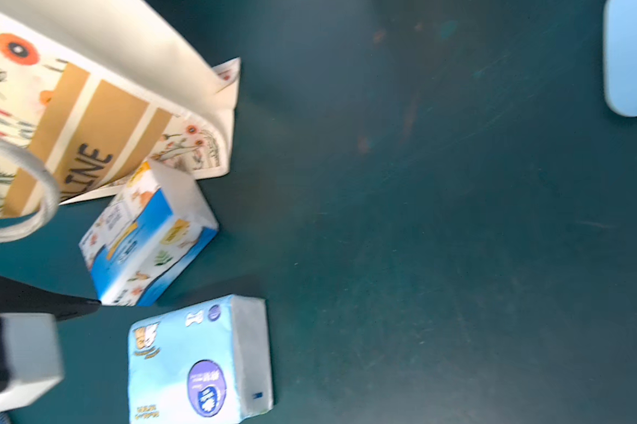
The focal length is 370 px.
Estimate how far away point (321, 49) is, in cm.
39.8
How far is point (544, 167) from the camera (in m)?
0.280
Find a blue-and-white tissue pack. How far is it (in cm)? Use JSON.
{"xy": [200, 354], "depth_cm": 32.7}
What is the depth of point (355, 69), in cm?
37.4
